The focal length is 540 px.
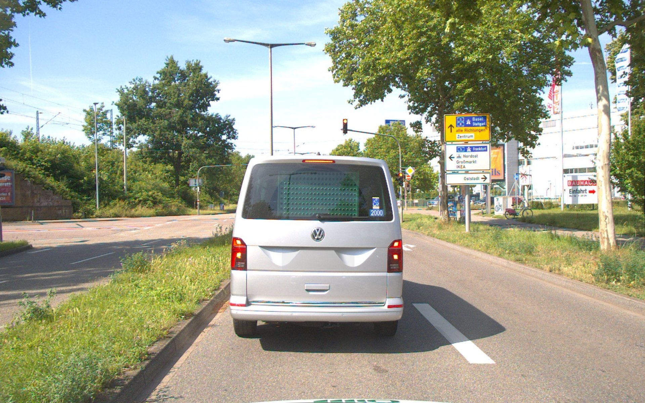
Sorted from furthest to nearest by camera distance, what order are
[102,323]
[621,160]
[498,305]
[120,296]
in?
[621,160], [498,305], [120,296], [102,323]

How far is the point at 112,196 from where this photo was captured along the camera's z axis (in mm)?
53963

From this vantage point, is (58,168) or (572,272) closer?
(572,272)

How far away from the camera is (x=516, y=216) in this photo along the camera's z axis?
118 ft

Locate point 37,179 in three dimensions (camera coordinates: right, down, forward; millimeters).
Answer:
(-25373, -1590, 47408)

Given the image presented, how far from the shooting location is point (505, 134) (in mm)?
27155

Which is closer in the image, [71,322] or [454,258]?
[71,322]

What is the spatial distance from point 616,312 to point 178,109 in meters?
76.4

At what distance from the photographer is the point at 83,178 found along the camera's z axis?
52414mm

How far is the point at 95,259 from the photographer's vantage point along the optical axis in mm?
15364

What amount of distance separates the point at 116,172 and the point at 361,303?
63.9 meters

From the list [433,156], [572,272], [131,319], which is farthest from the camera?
[433,156]

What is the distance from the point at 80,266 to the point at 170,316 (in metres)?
9.09

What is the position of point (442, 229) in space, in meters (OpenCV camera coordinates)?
(5.26, 1.37, 24.95)

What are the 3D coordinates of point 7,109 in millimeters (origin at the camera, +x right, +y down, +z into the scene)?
(-11457, -3033, 19409)

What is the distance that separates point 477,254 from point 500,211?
24080 mm

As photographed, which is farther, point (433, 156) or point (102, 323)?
point (433, 156)

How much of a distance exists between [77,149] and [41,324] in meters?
59.7

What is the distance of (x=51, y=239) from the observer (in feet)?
86.8

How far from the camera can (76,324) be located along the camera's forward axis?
5.50m

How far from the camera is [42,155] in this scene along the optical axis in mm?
49673

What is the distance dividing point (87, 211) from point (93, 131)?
1638cm

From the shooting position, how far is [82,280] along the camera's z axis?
35.8ft
